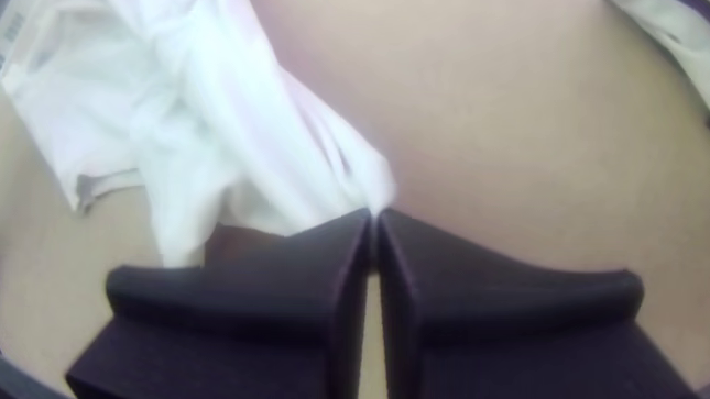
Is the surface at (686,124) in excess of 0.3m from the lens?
No.

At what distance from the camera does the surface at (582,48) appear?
Its depth is about 17.0cm.

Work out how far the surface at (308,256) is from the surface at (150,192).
Roughly 20.2cm in a straight line.

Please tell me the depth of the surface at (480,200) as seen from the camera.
The surface at (480,200) sits about 17.7cm away.

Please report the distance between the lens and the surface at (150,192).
Depth: 22.4cm.

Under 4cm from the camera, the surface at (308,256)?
No.

